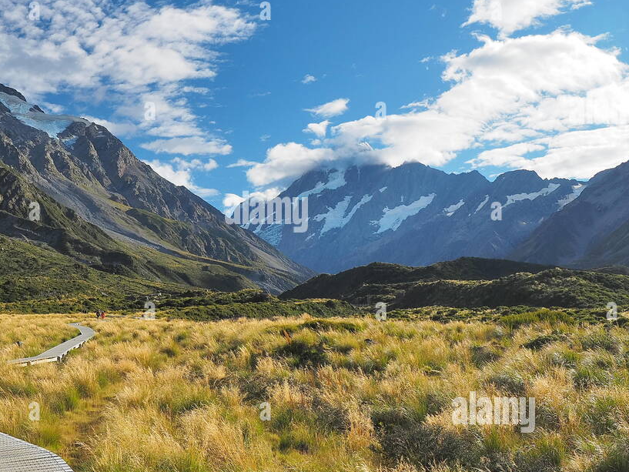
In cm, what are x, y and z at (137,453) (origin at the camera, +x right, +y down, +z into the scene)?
(-228, 281, 596)

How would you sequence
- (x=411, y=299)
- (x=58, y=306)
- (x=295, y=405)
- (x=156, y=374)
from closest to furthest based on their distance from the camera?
(x=295, y=405) < (x=156, y=374) < (x=58, y=306) < (x=411, y=299)

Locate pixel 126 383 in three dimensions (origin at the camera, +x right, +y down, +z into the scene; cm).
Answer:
(-437, 344, 1078)

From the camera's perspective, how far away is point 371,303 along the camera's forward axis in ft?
262

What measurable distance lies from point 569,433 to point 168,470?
536 centimetres

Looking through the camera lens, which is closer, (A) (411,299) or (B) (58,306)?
(B) (58,306)

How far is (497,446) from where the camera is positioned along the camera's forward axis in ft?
21.6

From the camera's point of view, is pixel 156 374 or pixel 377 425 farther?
pixel 156 374

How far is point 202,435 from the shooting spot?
6.93 m

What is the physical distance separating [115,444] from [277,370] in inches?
232

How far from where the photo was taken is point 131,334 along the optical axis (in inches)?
848

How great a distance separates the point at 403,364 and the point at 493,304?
189 feet

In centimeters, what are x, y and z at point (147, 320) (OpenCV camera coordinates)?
(-1110, 564, 3095)

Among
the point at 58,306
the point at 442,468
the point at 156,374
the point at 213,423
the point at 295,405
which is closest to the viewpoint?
the point at 442,468

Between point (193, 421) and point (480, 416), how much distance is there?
4481 mm

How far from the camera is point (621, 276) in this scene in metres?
77.4

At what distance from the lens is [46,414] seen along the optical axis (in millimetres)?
8964

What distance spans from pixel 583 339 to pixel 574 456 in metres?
7.92

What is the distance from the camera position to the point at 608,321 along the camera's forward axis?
20373 mm

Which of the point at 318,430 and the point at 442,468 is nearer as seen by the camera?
the point at 442,468

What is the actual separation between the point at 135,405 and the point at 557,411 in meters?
7.29

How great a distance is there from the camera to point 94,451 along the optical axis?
6229mm

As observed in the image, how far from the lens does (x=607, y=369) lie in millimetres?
10035
